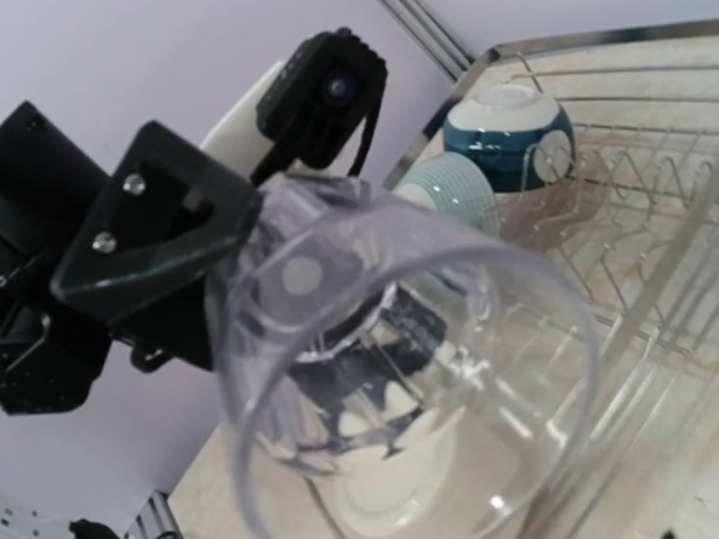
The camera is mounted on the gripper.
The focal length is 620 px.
Work out how far pixel [189, 105] is from pixel [73, 214]. Give it in cm. Leave out the unit.
51.2
Is pixel [189, 105] nearer than 32 cm to the camera or not?
No
camera to pixel [690, 202] distance pls
Give it in cm. Leave out the unit.
42.6
I'd like the distance from the camera to pixel [644, 216]. Give it in cm. Leave out the unit.
45.3
At what distance from the camera does pixel [618, 373] appear? Give it in cm. Leave out the unit.
39.0
what is distance of pixel [73, 214] to the camera
Give it in cm. Leave out the unit.
26.1
